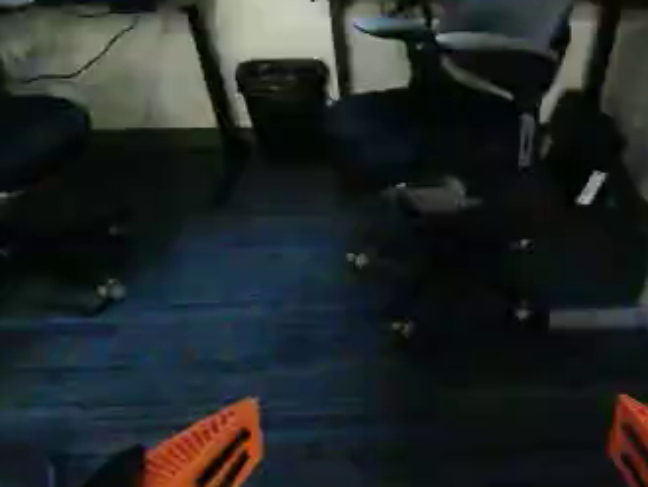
Euclidean distance the office chair at [505, 10] to pixel [601, 191] - 3.7 feet.
the office chair at [505, 10] depth - 3.6 feet.
estimated depth of pixel [637, 144] - 5.8 feet.
pixel [578, 55] depth estimate - 6.9 feet.
pixel [326, 299] rearward offset from pixel [297, 397] - 1.0 feet.
